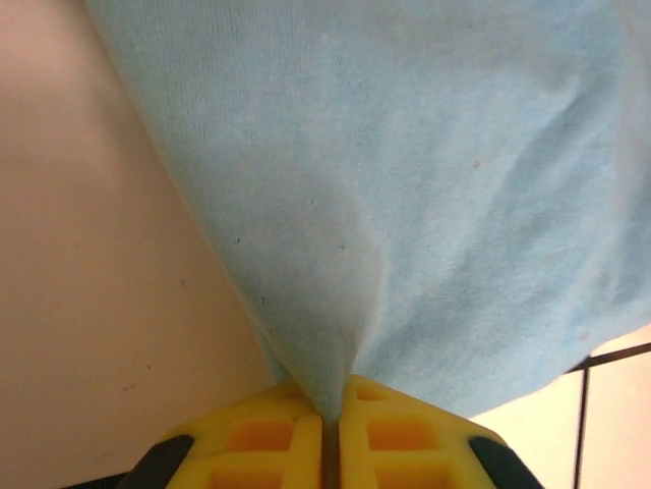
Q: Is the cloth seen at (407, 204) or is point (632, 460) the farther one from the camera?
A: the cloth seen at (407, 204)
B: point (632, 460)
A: B
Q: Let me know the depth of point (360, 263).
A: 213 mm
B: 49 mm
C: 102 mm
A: C
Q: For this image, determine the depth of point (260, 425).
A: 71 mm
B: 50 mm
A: A
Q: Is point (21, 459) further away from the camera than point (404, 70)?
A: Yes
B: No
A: B
